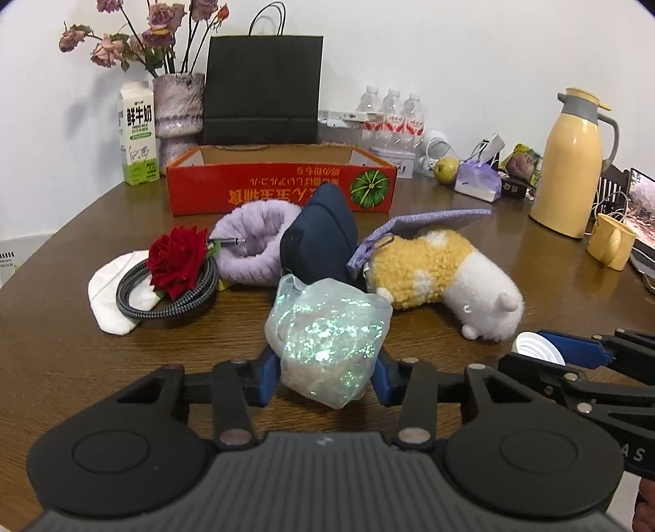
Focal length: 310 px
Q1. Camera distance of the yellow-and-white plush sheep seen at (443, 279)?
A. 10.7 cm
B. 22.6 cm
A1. B.

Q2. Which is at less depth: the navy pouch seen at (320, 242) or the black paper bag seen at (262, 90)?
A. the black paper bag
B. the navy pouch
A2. B.

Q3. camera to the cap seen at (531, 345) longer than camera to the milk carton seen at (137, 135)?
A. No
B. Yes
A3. A.

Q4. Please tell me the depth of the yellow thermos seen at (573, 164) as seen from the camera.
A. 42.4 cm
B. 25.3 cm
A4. A.

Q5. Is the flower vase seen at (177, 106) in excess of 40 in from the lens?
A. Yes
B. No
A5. B.

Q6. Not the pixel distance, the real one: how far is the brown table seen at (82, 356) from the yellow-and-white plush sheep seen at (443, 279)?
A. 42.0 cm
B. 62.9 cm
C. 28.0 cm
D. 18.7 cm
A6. C.

